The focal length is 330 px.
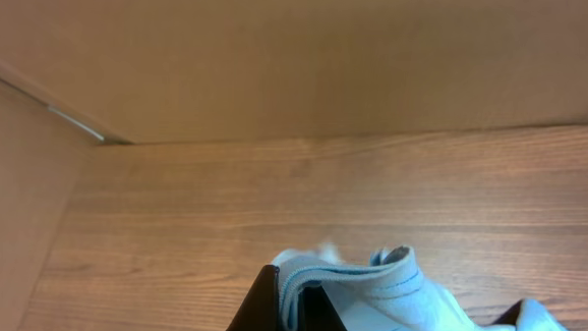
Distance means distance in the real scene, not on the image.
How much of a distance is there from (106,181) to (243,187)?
0.311 metres

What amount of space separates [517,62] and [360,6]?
217 millimetres

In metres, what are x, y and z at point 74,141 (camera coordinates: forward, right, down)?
(0.691, -0.465, -0.052)

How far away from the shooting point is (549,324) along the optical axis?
393 millimetres

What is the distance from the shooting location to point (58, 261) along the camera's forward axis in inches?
24.47

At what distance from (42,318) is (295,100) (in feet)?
1.926

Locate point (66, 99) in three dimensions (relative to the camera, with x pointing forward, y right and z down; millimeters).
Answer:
(535, -375, -109)

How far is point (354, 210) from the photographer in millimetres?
536

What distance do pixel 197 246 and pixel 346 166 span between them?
29.2 centimetres

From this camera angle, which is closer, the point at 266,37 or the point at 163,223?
the point at 266,37

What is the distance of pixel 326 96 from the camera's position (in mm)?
482

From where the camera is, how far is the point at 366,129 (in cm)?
57.3

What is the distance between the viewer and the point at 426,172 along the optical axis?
53.7 cm

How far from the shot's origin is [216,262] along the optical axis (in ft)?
1.802

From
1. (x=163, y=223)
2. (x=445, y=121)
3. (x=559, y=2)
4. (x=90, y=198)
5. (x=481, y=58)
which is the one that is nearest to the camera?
(x=559, y=2)

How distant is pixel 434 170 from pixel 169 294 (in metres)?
0.480

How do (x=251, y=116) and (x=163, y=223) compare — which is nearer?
(x=251, y=116)

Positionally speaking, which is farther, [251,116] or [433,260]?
[251,116]

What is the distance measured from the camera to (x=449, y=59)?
1.297 ft

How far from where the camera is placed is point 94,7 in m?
0.336

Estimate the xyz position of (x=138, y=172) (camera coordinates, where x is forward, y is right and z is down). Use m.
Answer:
(0.673, -0.319, 0.015)

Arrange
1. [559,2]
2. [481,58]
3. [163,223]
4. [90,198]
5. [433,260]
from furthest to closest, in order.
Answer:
[90,198]
[163,223]
[433,260]
[481,58]
[559,2]

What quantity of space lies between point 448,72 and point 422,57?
0.163 ft
